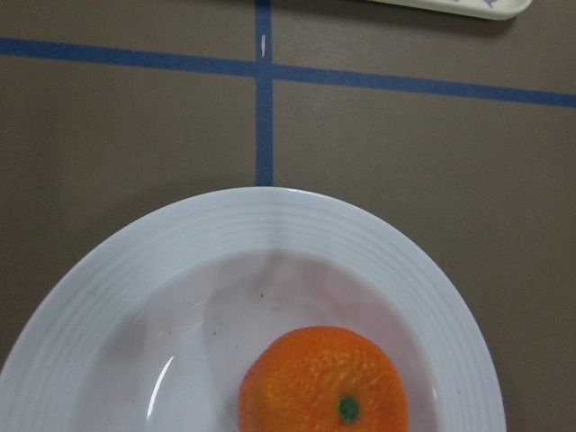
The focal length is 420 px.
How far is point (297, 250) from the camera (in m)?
0.214
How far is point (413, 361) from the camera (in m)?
0.212
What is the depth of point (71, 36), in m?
0.248
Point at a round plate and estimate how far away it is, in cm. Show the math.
Location: (145, 341)
Endpoints: (38, 309), (467, 309)
Span in the image = 467 - 38 = 429 px
True span ~ 20.6 cm
Depth = focal length * true span / span in the image = 420 * 20.6 / 429 = 20.2 cm
